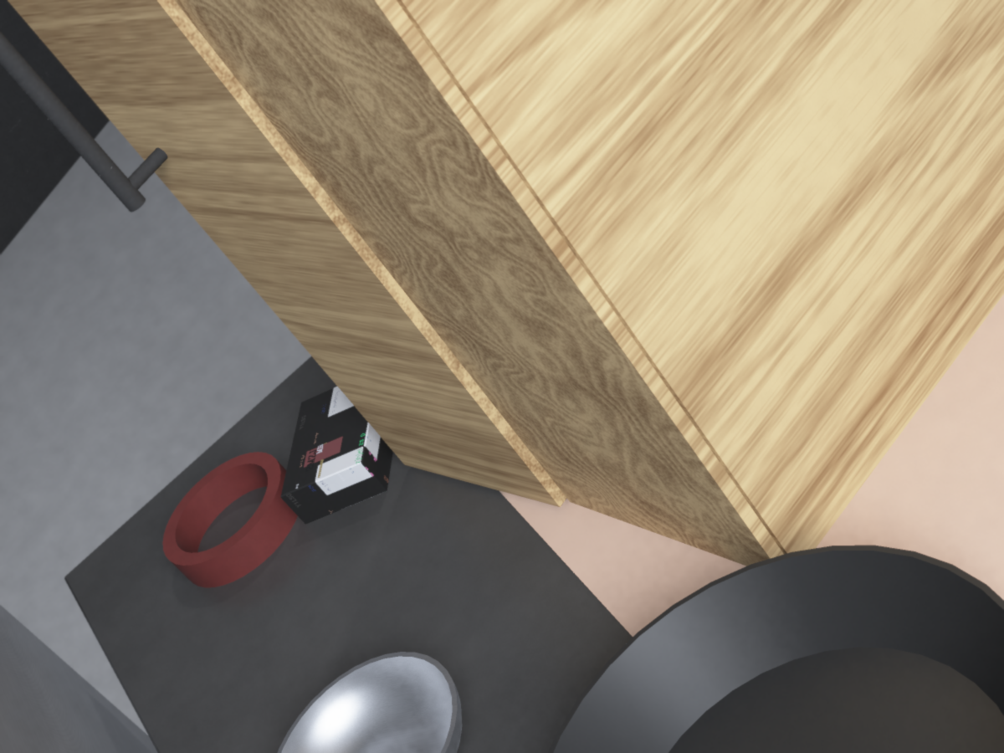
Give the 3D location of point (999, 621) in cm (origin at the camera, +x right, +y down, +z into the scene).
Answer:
(20.5, 10.1, 70.0)

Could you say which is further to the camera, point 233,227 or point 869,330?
point 233,227

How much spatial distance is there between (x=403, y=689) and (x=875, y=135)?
1.250 feet

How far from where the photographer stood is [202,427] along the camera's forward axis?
2.982 m

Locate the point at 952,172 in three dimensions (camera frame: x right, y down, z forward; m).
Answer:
(0.227, -0.103, 0.855)

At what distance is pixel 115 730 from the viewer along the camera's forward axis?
1.223 m

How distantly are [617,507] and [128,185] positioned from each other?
12.35 inches

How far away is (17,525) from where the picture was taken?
3100 mm

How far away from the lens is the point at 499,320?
819 mm

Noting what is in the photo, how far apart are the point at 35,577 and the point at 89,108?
1.791 metres

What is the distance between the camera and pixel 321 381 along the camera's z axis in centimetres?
122.3

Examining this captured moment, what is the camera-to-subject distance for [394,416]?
1.021 metres

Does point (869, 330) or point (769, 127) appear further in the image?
point (869, 330)

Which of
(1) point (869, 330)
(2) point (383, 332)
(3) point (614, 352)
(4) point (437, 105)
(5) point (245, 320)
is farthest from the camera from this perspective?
(5) point (245, 320)

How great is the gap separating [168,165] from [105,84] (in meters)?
0.058

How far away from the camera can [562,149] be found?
2.311 ft

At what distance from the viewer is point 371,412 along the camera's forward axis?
1042mm

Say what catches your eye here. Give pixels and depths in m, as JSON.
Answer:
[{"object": "box", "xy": [334, 458], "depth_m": 1.085}]
